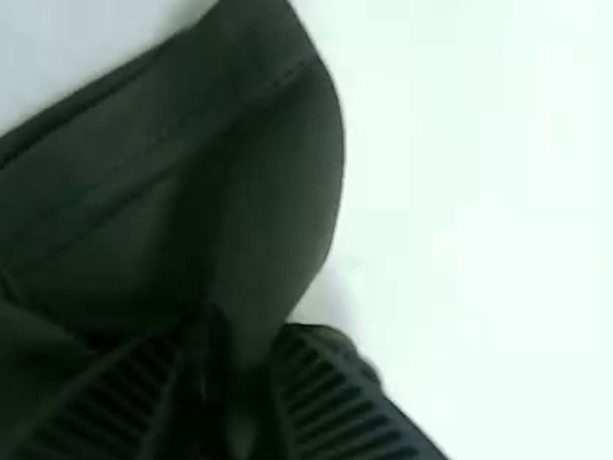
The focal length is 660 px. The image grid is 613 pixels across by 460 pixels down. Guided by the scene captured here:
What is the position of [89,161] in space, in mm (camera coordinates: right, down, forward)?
(-42, -13, 126)

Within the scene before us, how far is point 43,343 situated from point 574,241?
111mm

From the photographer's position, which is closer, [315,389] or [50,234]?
[315,389]

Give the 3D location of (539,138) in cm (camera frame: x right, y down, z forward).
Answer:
(4.7, -1.9, 13.8)

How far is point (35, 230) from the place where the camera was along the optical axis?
127 millimetres

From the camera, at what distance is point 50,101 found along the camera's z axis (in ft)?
0.421

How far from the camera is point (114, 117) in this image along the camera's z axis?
127mm

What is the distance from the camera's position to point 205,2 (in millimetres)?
128

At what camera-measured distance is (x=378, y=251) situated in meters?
0.139

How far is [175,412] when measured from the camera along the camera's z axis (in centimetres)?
10.5

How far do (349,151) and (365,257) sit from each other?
2.3 cm

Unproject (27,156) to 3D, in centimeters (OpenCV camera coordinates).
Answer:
(-5.5, -1.4, 12.6)

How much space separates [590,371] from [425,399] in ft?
0.119

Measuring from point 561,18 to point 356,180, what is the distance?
2.00 inches

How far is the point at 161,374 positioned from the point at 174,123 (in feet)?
0.160

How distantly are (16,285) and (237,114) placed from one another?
5.5 centimetres

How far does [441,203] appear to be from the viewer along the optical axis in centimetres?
13.9

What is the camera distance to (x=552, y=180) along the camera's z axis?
14.0cm

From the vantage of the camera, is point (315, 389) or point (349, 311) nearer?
point (315, 389)

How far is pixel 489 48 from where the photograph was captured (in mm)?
134

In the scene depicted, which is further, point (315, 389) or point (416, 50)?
point (416, 50)
